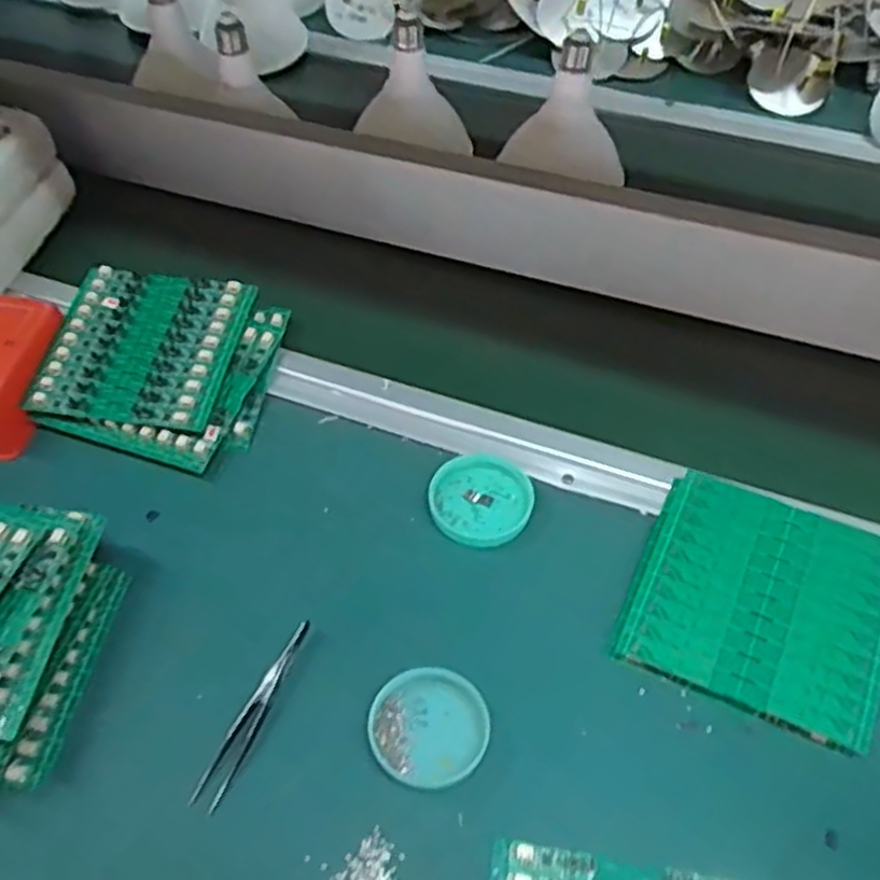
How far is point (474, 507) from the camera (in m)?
0.51
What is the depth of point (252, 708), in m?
0.44
